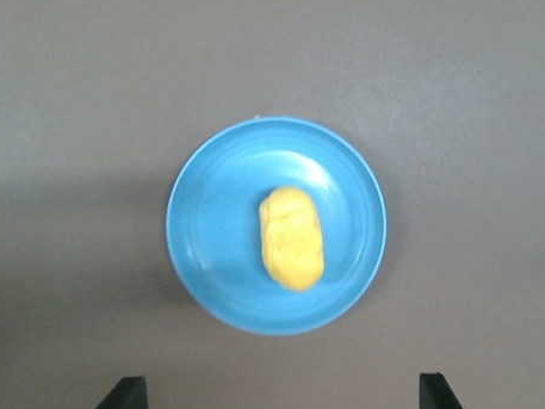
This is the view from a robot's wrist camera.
Q: the potato at (291, 237), width
I need it in mm.
A: 51
Q: Find the depth of the plate at (211, 262). I need it in mm.
A: 430
Q: Give the depth of the potato at (291, 237) relative to the camera. I need it in mm.
A: 383
Q: Can you estimate how long the potato at (291, 237) is (mm)?
A: 90
Q: What is the direct line distance between the plate at (211, 262) and the potato at (291, 237) (mm)?
A: 94
